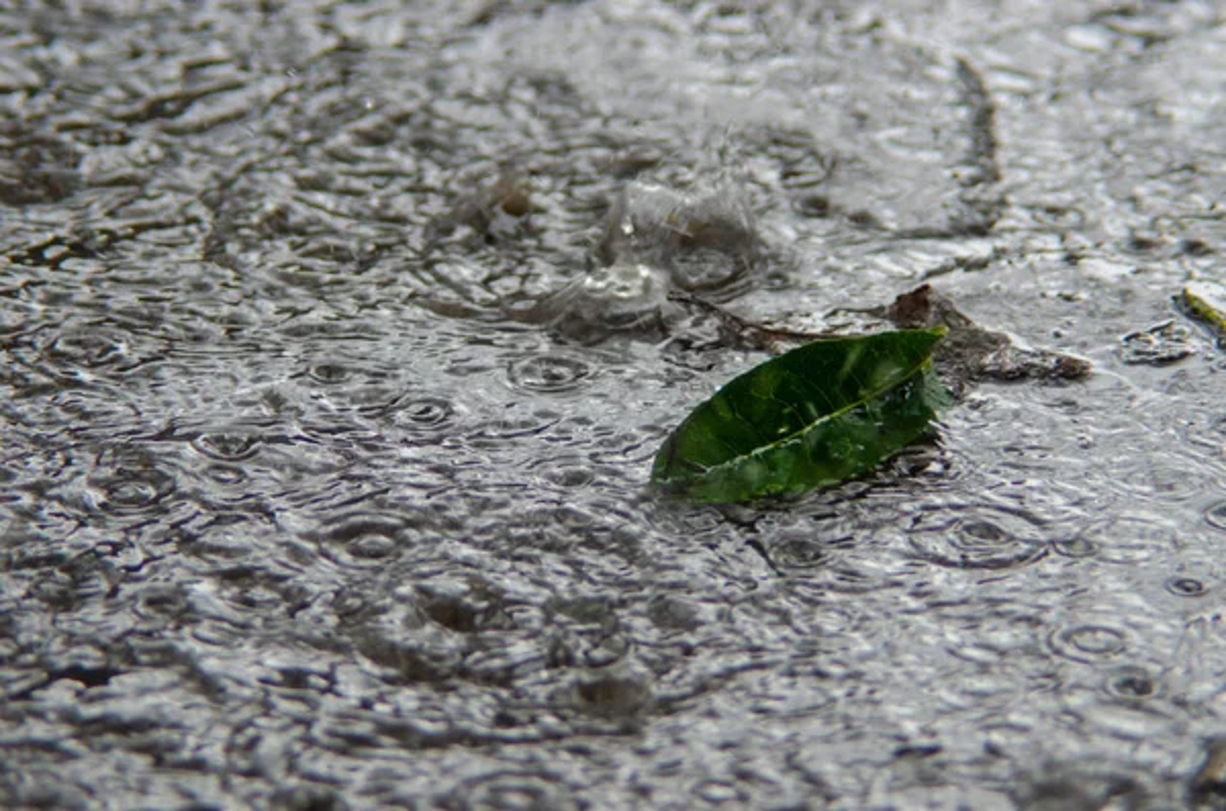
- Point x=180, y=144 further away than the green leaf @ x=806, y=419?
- Yes
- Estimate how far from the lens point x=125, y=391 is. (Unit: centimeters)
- 53.3 centimeters
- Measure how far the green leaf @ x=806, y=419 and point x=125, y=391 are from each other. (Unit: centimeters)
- 16.8 centimeters
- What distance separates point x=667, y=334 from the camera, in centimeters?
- 56.6 centimeters
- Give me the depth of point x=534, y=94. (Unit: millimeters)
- 709 millimeters
